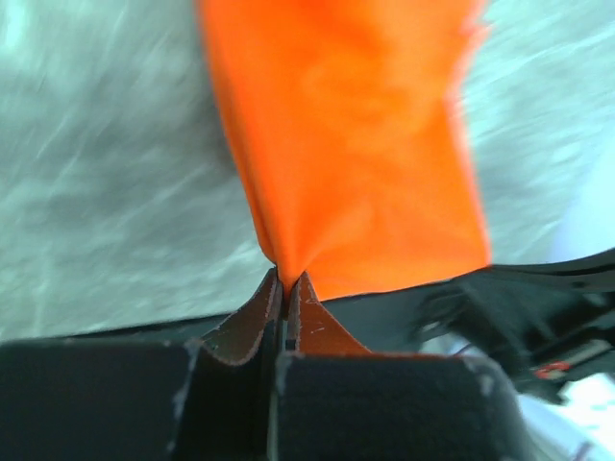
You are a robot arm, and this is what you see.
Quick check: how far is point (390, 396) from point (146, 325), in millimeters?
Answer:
Close to 251 mm.
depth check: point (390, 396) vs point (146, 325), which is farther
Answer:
Farther: point (146, 325)
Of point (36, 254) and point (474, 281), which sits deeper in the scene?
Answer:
Point (474, 281) is the more distant one.
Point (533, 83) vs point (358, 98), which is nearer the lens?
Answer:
Looks like point (358, 98).
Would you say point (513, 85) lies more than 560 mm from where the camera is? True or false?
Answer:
False
